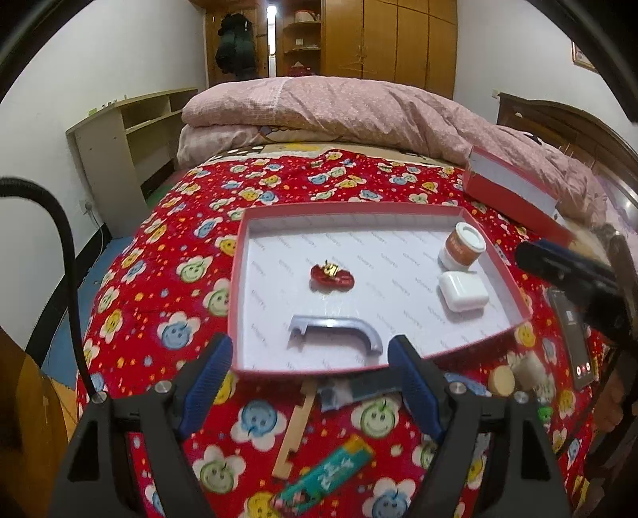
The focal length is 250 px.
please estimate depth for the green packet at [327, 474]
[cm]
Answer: Approximately 11.9 cm.
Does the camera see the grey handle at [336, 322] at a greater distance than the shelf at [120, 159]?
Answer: No.
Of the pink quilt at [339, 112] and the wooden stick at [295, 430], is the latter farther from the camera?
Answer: No.
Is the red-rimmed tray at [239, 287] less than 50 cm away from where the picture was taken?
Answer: Yes.
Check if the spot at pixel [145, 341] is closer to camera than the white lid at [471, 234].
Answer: Yes.
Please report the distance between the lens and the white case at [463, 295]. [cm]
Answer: Approximately 19.6 cm.
